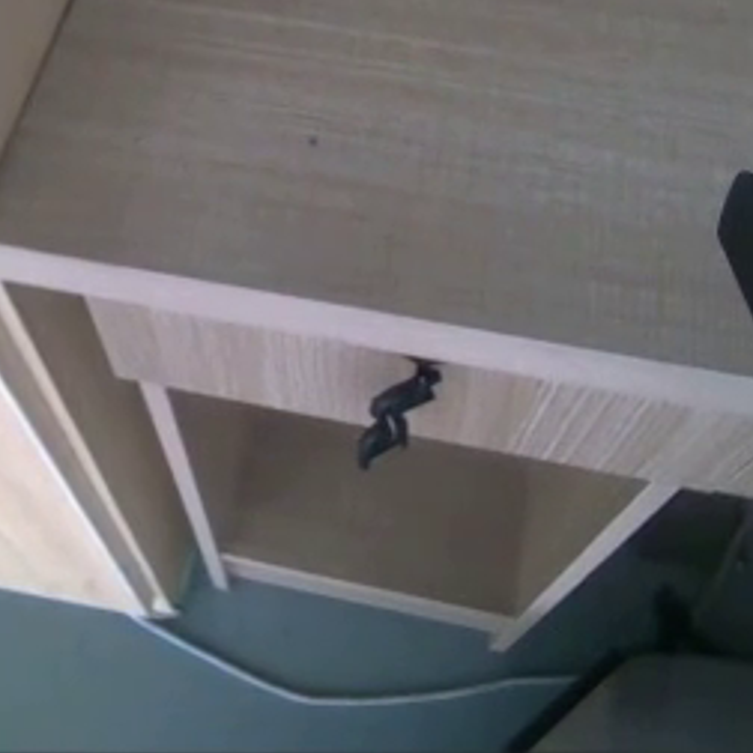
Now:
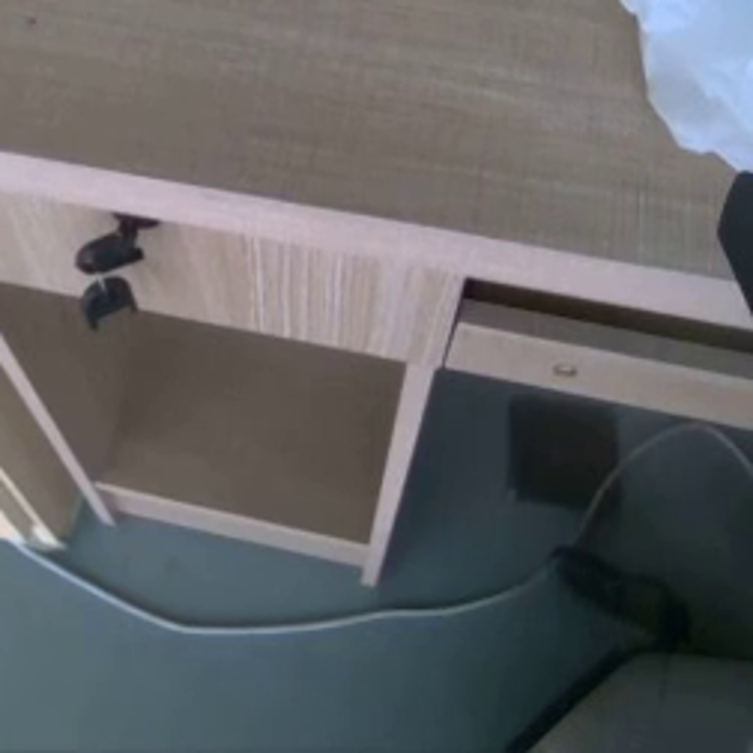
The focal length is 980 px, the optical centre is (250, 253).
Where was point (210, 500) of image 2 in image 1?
[341, 570]
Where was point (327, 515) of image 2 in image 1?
[464, 587]
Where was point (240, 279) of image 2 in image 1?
[518, 412]
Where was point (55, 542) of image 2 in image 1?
[170, 610]
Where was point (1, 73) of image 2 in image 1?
[295, 206]
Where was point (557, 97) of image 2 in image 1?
out of view
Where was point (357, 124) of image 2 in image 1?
[700, 264]
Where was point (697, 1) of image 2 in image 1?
out of view
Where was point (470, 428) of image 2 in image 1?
hidden
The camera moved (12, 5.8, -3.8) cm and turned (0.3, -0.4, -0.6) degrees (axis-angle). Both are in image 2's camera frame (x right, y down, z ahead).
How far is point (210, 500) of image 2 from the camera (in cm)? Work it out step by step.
Same point in image 1: (341, 570)
Lens distortion: small
With the camera's turn undone = (341, 570) rotated by (-0.3, 0.4, 0.6) degrees = (345, 577)
Disparity in x = 345 - 210 = 135 px
Pixels from centre = 345 - 250 = 95 px
Depth = (focal length · move right - pixels from centre · move ahead) / disparity = (980 · 12 - 95 · (-3.8)) / 135 = (11760 - (-361)) / 135 = 12121 / 135 = 89.8 cm
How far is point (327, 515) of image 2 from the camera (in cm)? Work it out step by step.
Same point in image 1: (464, 587)
Lens distortion: small
With the camera's turn undone = (464, 587) rotated by (-0.3, 0.4, 0.6) degrees = (468, 596)
Disparity in x = 468 - 327 = 141 px
Pixels from centre = 468 - 250 = 218 px
Depth = (focal length · move right - pixels from centre · move ahead) / disparity = (980 · 12 - 218 · (-3.8)) / 141 = (11760 - (-828.4)) / 141 = 12588.4 / 141 = 89.3 cm
